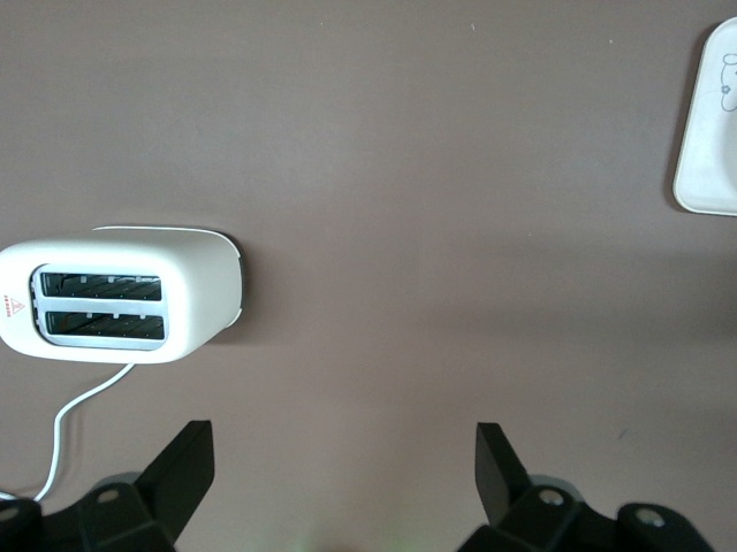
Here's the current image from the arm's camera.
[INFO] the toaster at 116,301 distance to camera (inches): 18.4
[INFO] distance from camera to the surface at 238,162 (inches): 22.8
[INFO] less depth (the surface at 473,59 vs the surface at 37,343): surface at 37,343
